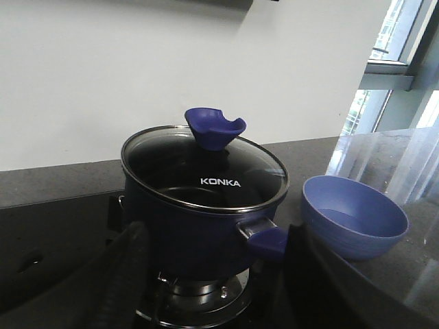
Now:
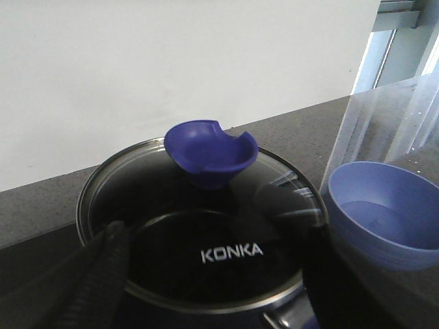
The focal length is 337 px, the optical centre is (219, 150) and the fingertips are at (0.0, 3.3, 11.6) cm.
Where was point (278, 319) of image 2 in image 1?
[246, 229]
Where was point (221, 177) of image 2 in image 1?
[219, 140]
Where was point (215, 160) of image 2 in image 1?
[216, 127]
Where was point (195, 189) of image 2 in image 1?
[200, 154]
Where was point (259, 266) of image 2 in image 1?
[237, 194]
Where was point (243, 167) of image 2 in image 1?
[234, 133]
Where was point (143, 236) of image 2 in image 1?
[162, 174]
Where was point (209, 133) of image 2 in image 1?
[214, 116]
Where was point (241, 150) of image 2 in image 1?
[234, 126]
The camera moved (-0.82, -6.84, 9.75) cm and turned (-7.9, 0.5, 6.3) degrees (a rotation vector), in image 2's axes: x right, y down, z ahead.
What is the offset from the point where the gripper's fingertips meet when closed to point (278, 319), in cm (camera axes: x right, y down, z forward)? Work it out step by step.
Same point in image 1: (246, 229)
Lens distortion: small
Without the rotation = (246, 229) rotated by (7.9, -0.5, -6.3) degrees = (248, 178)
Disparity in y = 178 - 319 = -141 px
Pixels from centre = 178 - 150 = 28 px
Depth = (focal length * move down - pixels from centre * move ahead) / disparity = (337 * (-6.84) - 28 * 9.75) / (-141) = (-2305.08 - 273) / (-141) = -2578.08 / (-141) = 18.3 cm
Right of the camera ~ 3.2 cm
Down from the camera ~ 9.0 cm
Offset = (right, down, depth) - fingertips = (3.2, 9.0, 18.3) - (0.0, 3.3, 11.6) = (3.2, 5.7, 6.7) cm
Between the fingers? no
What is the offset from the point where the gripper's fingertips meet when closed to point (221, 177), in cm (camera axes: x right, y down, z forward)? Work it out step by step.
Same point in image 1: (219, 140)
Lens distortion: small
Without the rotation = (219, 140) rotated by (7.9, -0.5, -6.3) degrees = (212, 93)
Disparity in y = 93 - 177 = -84 px
Pixels from centre = 93 - 150 = -57 px
Depth = (focal length * move down - pixels from centre * move ahead) / disparity = (337 * (-6.84) - (-57) * 9.75) / (-84) = (-2305.08 - (-555.75)) / (-84) = -1749.33 / (-84) = 20.8 cm
Right of the camera = (x - centre x) * depth / focal length = (221 - 219) * 20.8 / 337 = 0.1 cm
Down from the camera = (y - centre y) * depth / focal length = (177 - 150) * 20.8 / 337 = 1.7 cm
Offset = (right, down, depth) - fingertips = (0.1, 1.7, 20.8) - (0.0, 3.3, 11.6) = (0.1, -1.6, 9.2) cm
Between the fingers? no
